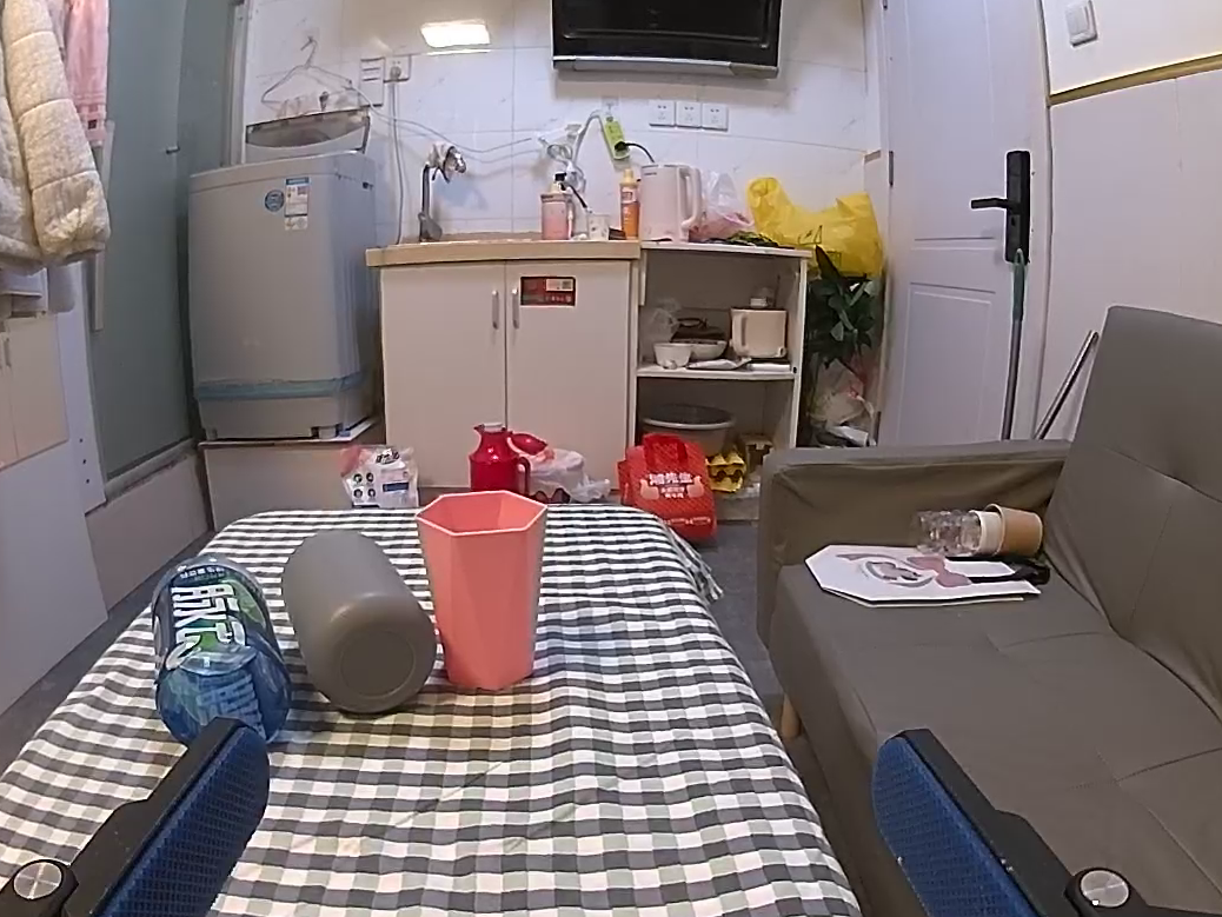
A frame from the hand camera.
Drag the grey cylinder located at column 363, row 632 horizontally toward the nearest side edge of the frame. Which of its sides is at the front, left or right? Answer: Left.
Would the grey cylinder located at column 363, row 632 be on the left or right hand side of a person facing the camera head-on? Answer: Right.
